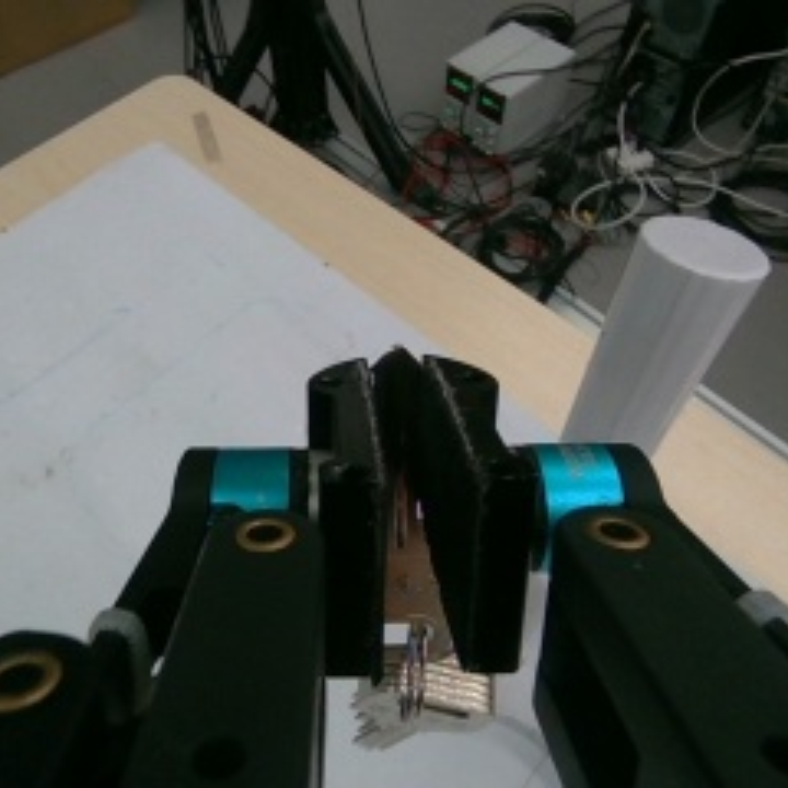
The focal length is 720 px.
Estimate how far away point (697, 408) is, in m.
0.40
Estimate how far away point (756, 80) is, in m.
1.43
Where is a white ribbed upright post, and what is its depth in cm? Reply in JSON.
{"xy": [668, 329], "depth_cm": 11.9}
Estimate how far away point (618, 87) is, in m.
1.44
